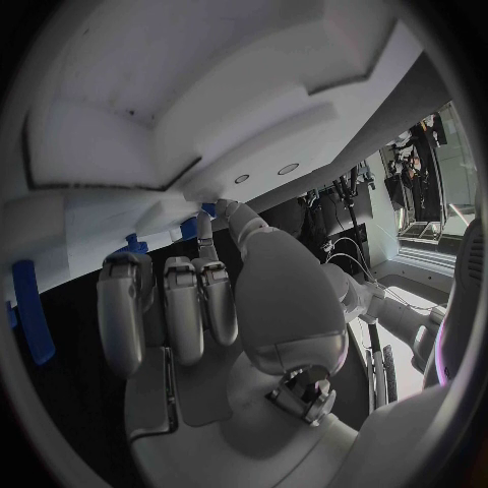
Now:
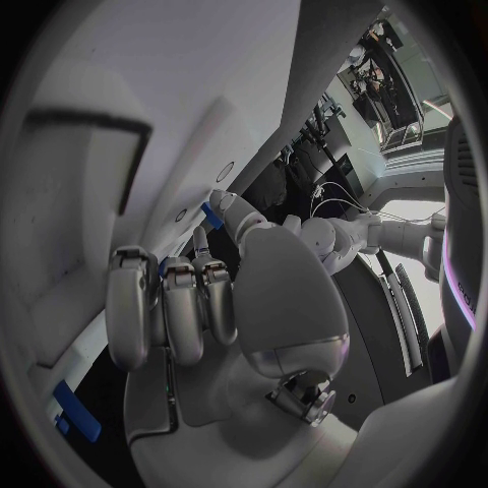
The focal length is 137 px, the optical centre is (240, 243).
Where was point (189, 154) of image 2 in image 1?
[296, 126]
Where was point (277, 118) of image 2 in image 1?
[337, 154]
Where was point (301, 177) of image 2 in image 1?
[317, 225]
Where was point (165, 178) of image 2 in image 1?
[268, 129]
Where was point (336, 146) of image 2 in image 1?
[358, 212]
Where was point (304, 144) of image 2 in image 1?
[333, 196]
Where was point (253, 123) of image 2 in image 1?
[329, 144]
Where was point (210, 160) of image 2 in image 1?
[298, 147]
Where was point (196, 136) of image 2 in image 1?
[309, 118]
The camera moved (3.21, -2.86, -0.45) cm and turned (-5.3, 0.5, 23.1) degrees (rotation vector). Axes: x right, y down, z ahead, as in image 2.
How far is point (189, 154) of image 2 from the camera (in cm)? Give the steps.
Match in image 1: (296, 126)
Lens distortion: too large to triangulate
Estimated depth ≈ 6.1 cm
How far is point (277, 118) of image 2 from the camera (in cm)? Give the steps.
Match in image 1: (337, 154)
Lens distortion: too large to triangulate
Estimated depth ≈ 12.9 cm
